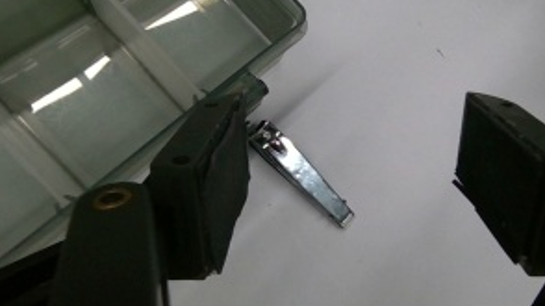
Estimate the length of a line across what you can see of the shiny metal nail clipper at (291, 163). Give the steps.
Physical span ≈ 5.9 cm
Endpoints: (252, 124), (349, 221)
Span in the image = √((349 - 252)² + (221 - 124)²) = 137 px
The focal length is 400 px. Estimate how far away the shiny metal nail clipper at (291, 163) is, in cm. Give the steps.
Depth = focal length · physical span / span in the image = 400 · 5.9 / 137 = 17.2 cm
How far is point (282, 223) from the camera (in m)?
0.169
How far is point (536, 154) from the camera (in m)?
0.077
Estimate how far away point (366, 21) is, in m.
0.203
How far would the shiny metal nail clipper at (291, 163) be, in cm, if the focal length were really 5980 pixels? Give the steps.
Depth = focal length · physical span / span in the image = 5980 · 5.9 / 137 = 257.5 cm
